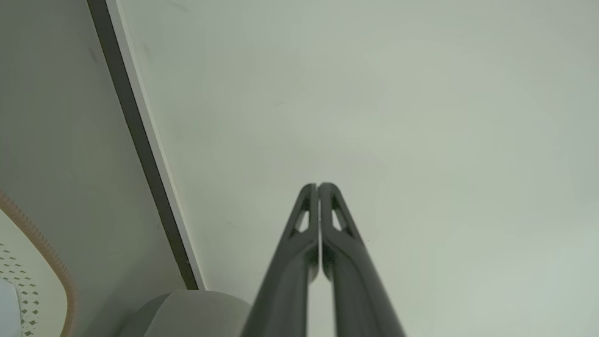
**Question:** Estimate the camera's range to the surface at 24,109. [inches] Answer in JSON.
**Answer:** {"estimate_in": 18.9}

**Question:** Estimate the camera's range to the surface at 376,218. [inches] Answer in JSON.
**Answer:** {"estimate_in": 31.2}

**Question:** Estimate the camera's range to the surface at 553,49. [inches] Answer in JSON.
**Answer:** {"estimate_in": 21.8}

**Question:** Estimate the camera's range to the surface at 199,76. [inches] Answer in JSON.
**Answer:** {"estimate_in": 25.8}

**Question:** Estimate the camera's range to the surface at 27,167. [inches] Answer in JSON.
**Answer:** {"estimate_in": 19.2}

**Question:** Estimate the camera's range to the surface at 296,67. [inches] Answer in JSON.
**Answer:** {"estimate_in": 24.7}

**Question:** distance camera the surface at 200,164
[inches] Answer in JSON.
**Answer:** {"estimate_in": 30.0}

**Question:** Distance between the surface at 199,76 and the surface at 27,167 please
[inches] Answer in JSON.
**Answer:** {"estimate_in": 13.7}

